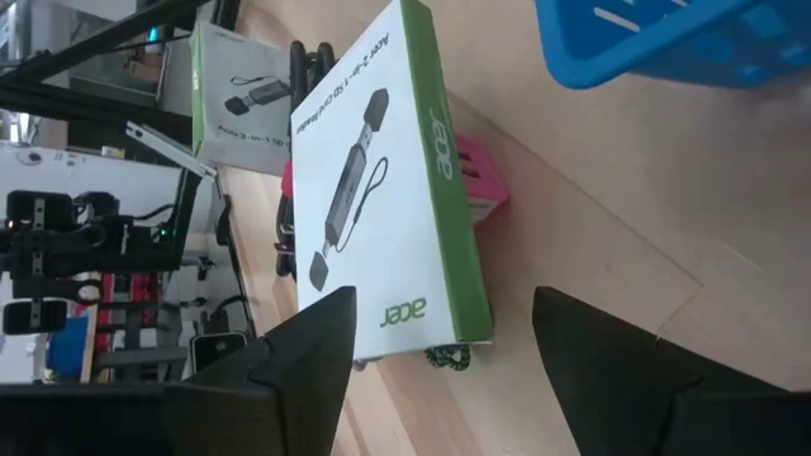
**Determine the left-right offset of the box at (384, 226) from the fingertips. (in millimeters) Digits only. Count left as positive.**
18

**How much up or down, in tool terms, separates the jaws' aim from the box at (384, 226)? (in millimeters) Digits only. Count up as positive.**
12

